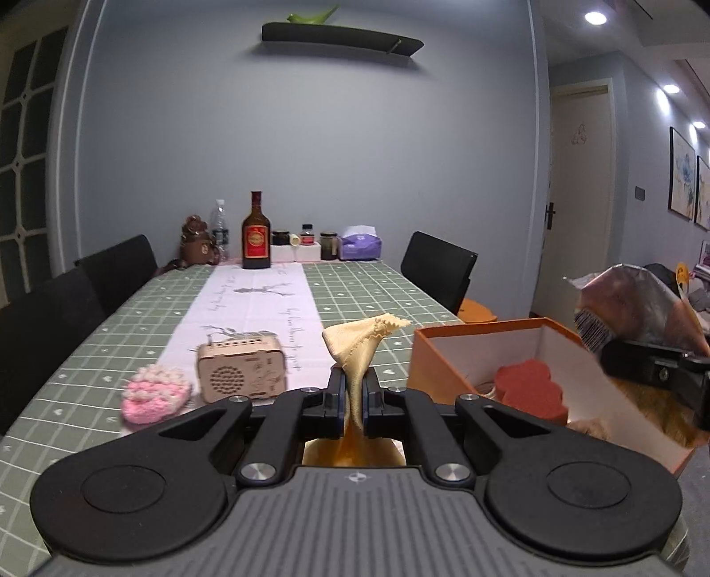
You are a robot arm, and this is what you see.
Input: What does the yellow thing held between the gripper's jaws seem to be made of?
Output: It seems to be made of soft fabric.
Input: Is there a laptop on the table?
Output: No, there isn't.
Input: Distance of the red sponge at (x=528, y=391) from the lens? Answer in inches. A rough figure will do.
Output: 13 in.
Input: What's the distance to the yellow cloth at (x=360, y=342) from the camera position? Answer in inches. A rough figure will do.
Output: 6 in.
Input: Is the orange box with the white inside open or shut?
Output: The box is open at the top.
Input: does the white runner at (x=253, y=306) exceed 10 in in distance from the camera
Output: Yes.
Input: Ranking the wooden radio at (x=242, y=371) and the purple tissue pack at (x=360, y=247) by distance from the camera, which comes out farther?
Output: The purple tissue pack.
